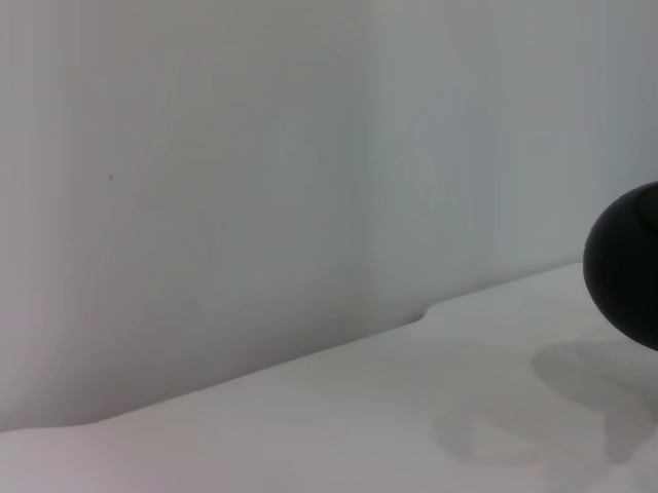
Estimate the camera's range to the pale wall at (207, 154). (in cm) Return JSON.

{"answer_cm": 46.6}

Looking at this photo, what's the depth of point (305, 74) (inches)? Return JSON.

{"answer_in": 19.9}

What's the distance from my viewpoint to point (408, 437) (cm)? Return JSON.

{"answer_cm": 39.3}

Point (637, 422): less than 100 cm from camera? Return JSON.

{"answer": true}

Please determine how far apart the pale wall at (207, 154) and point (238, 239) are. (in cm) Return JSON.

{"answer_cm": 7.3}

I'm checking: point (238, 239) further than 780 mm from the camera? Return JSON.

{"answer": false}

